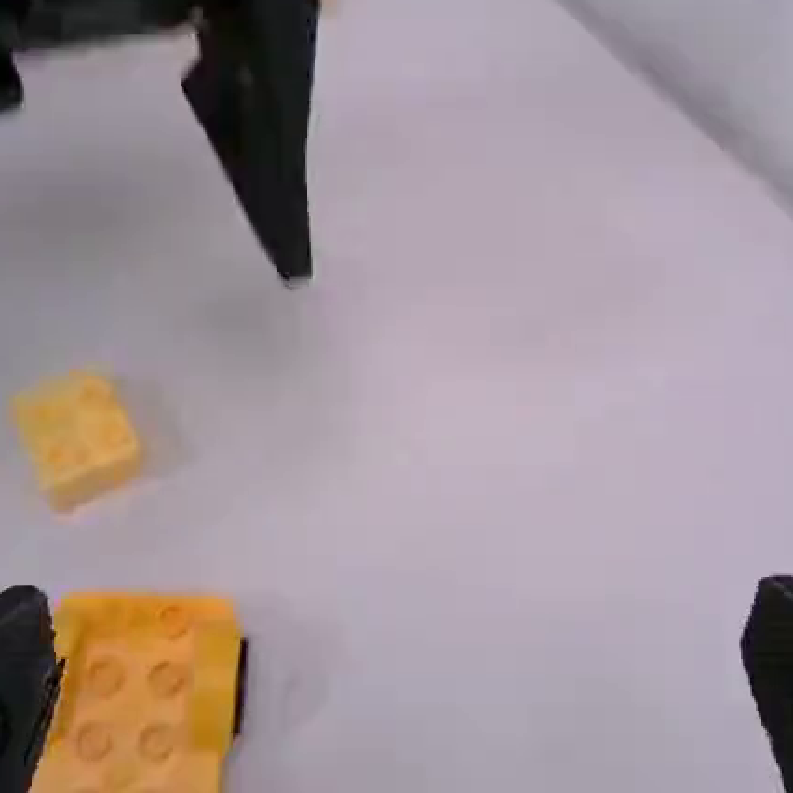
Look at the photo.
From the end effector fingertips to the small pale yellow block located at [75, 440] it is 17.9 cm.
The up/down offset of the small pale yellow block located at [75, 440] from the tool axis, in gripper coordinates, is 5.7 cm down.
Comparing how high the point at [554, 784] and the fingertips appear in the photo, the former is lower.
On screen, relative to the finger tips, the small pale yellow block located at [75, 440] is higher.
